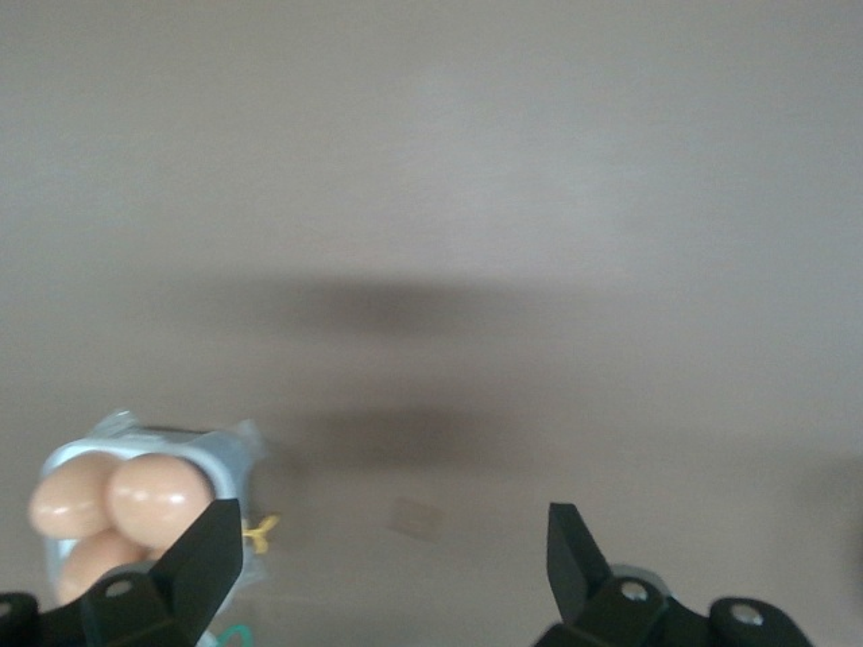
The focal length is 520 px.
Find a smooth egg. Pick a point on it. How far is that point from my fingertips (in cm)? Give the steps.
Where the fingertips would meet: pixel (400, 515), depth ≈ 16.4 cm
Smooth egg: pixel (68, 504), depth ≈ 26.3 cm
Forward = object depth - fingertip depth = 26.3 - 16.4 = 9.9 cm
Right of the fingertips ≈ -17.6 cm
Down from the fingertips ≈ 3.2 cm
Total distance = sqrt(forward^2 + right^2 + down^2) = sqrt(9.9^2 + (-17.6)^2 + 3.2^2) = 20.4 cm
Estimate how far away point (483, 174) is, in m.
0.28
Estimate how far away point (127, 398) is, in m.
0.31
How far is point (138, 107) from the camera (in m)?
0.29
